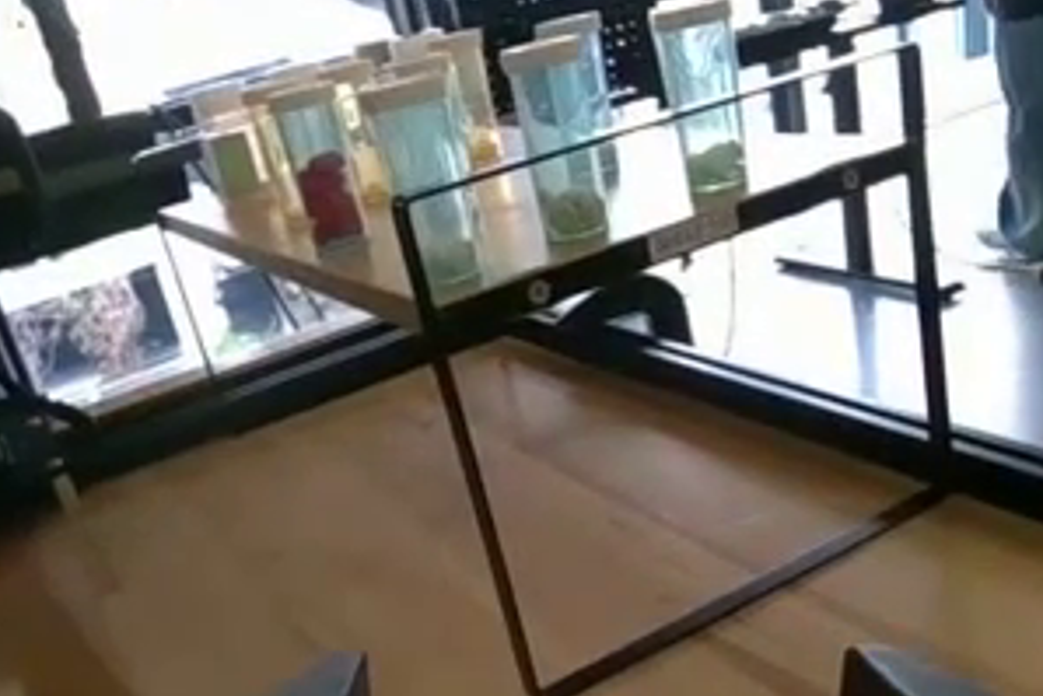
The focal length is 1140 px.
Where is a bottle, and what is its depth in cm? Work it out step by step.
Location: (551, 82)
Endpoints: (540, 43), (589, 240)
Apparent size = √((589 − 540)² + (240 − 43)²) = 203 px
True size ≈ 6.8 cm
Depth = focal length × true size ÷ apparent size = 1140 × 6.8 ÷ 203 = 38.2 cm
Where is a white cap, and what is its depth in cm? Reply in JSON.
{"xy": [708, 8], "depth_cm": 37.0}
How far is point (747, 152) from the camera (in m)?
0.408
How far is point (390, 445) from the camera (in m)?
0.654
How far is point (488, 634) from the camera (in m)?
0.446
